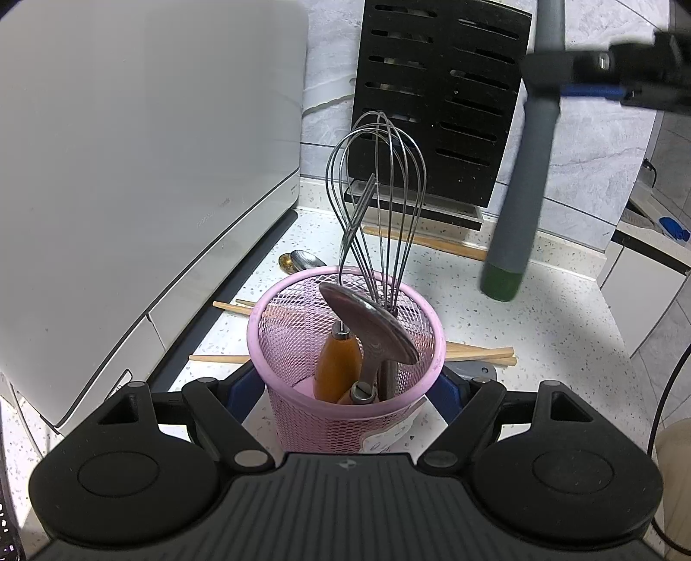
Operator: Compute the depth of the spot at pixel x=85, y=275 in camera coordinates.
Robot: Estimated at 12.1 centimeters.
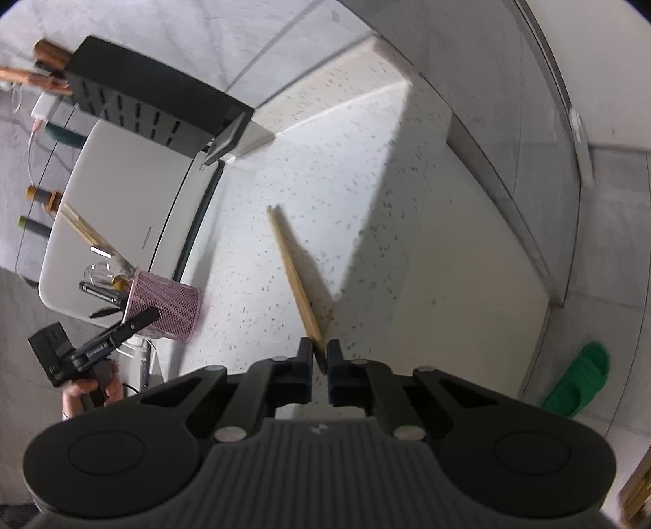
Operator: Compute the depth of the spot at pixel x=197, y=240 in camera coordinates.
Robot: Estimated at 51.3 centimeters.
